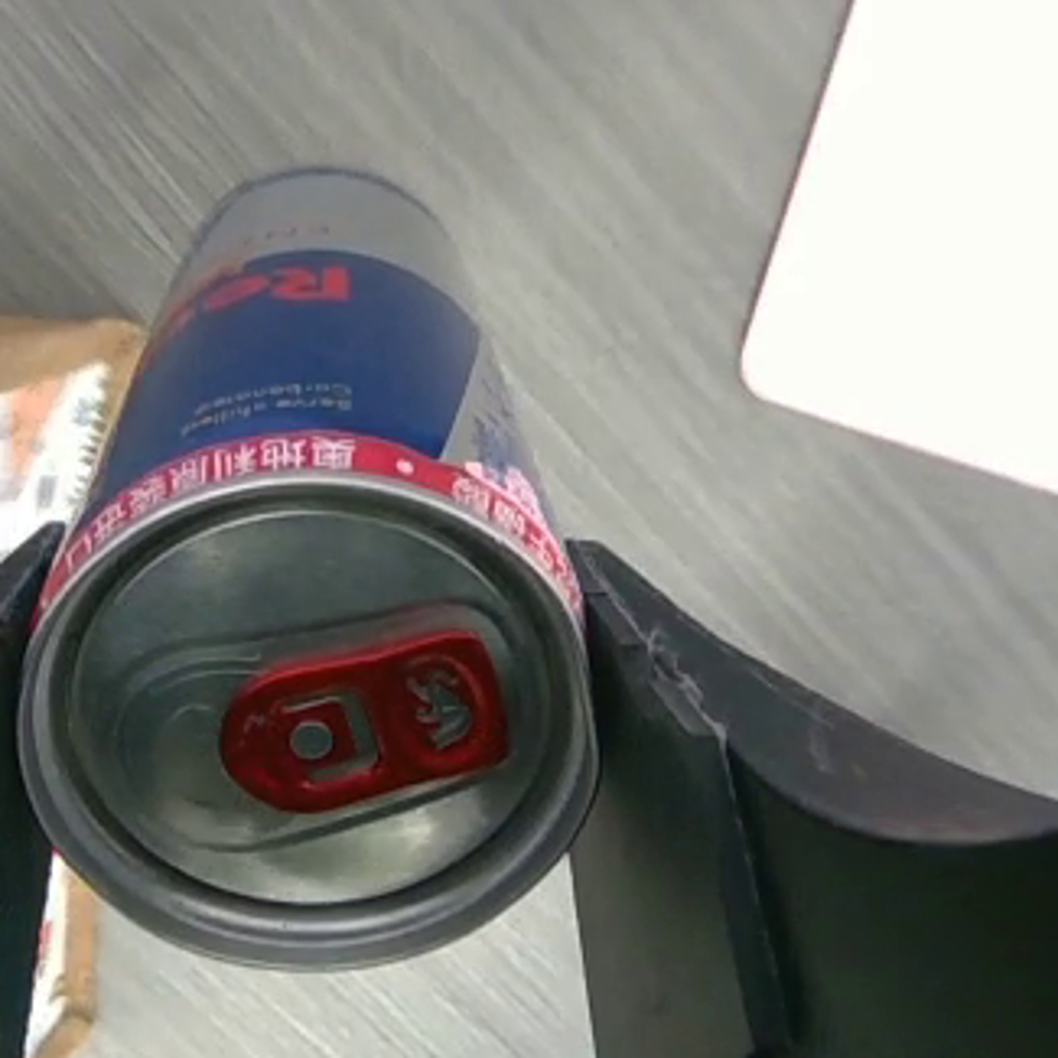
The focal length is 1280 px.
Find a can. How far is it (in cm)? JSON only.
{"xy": [310, 747], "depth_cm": 11.2}
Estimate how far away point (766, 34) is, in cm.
39.4
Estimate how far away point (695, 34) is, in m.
0.39
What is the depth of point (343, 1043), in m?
0.41
